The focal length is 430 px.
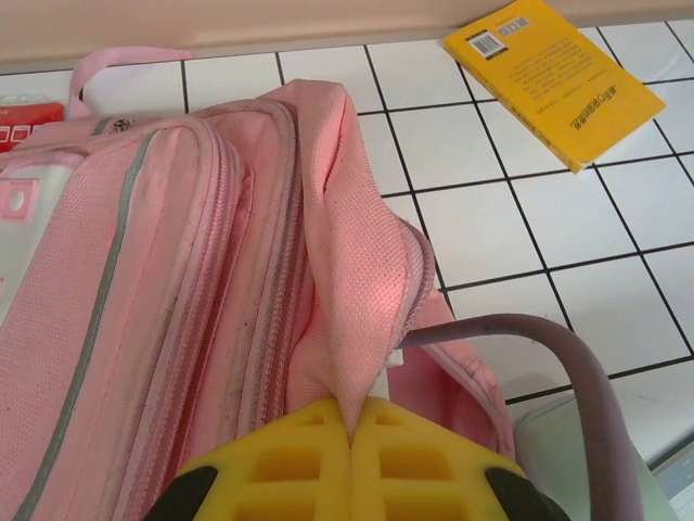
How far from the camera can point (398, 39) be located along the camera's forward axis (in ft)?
1.62

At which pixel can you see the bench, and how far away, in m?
[488, 217], 0.405 m

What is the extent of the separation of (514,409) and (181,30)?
19.56 inches

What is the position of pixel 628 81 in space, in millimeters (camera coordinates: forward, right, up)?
(471, 314, 201)

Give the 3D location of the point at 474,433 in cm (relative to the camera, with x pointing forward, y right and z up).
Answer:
(27.8, 8.4, -11.1)

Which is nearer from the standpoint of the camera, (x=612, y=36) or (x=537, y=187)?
(x=537, y=187)

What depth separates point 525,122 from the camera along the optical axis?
1.473ft

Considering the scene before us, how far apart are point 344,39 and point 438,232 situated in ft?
0.86

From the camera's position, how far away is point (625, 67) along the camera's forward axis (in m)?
0.51

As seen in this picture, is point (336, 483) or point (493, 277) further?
point (493, 277)

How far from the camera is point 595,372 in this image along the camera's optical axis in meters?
0.08

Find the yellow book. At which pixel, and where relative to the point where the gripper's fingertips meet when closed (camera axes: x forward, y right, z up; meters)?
(553, 76), offset (0.374, 0.228, 0.239)

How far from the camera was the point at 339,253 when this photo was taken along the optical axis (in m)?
0.10

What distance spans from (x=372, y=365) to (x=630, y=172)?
1.553 ft

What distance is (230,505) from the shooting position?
0.06 meters

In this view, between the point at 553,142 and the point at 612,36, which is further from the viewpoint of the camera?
the point at 612,36

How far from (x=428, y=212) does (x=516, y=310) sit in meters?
0.12

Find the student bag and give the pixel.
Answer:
[164,272]

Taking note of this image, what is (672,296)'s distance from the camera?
388 millimetres

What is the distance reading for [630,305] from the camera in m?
0.38
